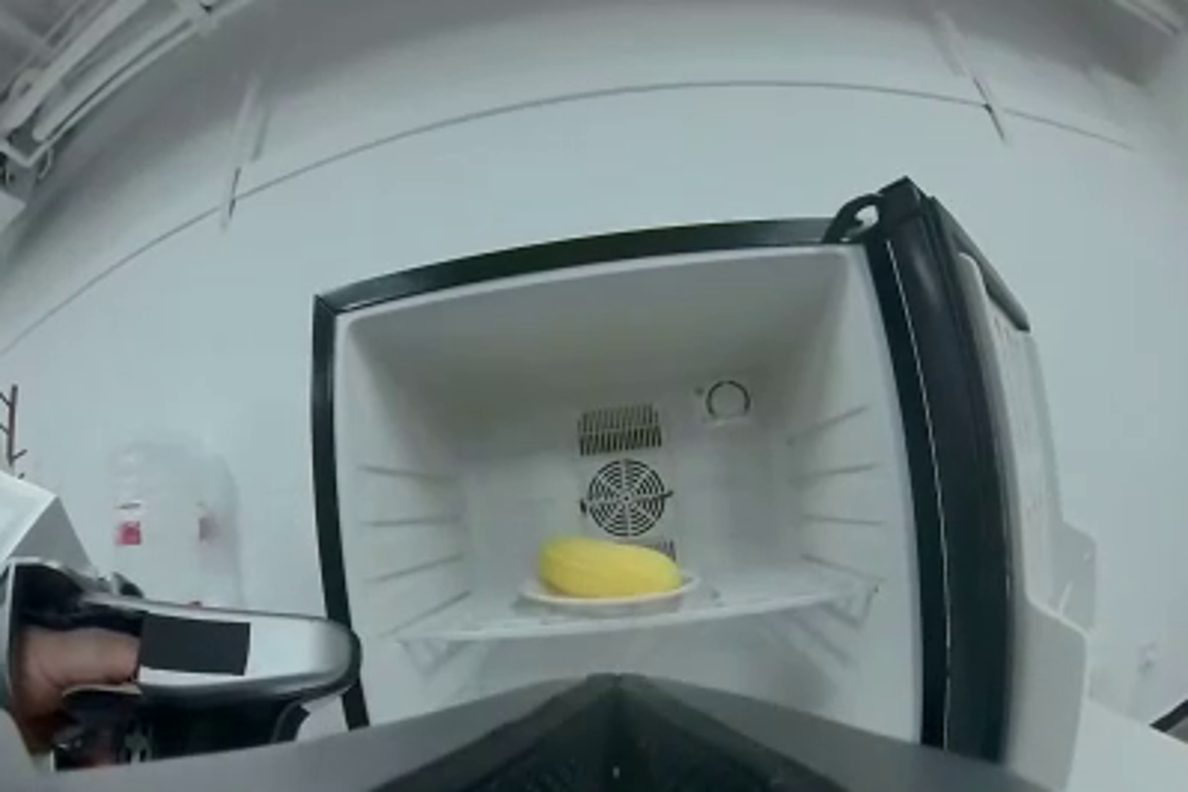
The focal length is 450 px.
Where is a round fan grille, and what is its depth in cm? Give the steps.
Pixel: (626, 501)
Endpoints: (597, 471), (654, 528)
Span in the image = sqrt((654 - 597)**2 + (528 - 471)**2) = 81 px
Physical span ~ 8.3 cm
Depth = focal length * physical span / span in the image = 450 * 8.3 / 81 = 46.1 cm
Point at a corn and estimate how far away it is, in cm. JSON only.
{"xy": [608, 573], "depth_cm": 31.7}
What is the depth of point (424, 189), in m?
1.030
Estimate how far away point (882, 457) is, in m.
0.271
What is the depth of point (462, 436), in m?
0.471
